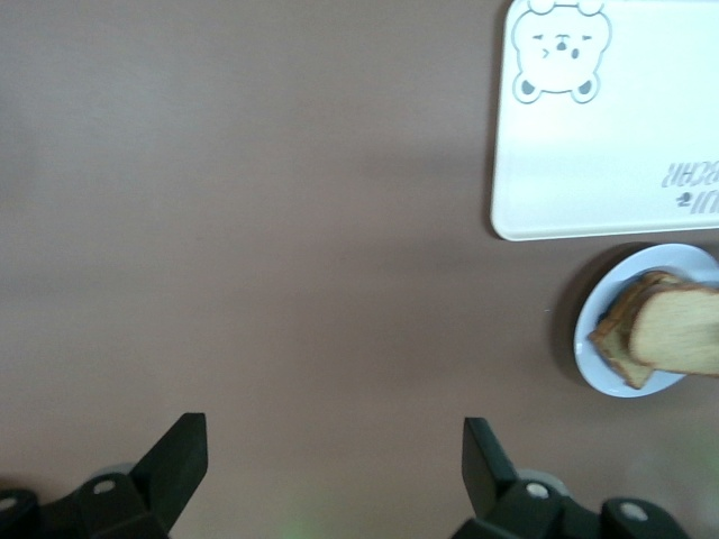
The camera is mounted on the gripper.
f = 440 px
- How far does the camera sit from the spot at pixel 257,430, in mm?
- The depth is 552 mm.
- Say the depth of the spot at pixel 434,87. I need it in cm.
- Roughly 46.1 cm.
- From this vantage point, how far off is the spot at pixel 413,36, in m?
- 0.442 m from the camera.
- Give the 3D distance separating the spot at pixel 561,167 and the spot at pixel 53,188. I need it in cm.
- Estimated: 54.9 cm.
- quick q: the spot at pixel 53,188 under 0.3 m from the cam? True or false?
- False.
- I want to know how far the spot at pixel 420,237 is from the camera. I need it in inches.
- I'd estimate 20.1 in.
